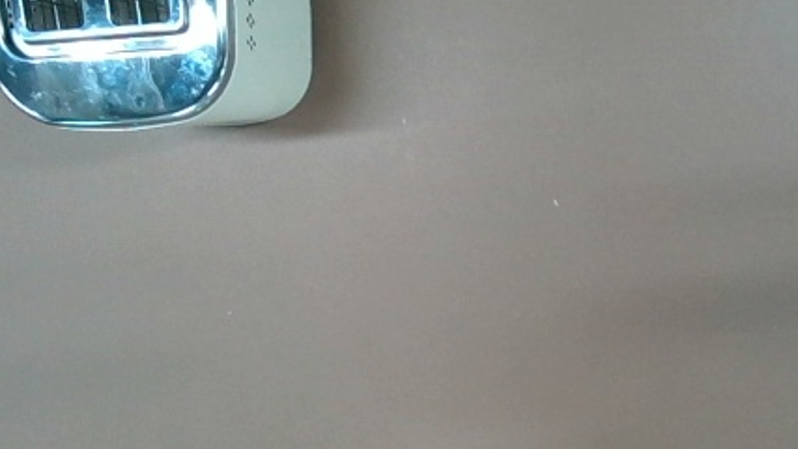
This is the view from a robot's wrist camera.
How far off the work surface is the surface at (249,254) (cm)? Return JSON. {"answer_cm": 0.0}
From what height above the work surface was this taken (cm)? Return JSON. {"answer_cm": 59.3}
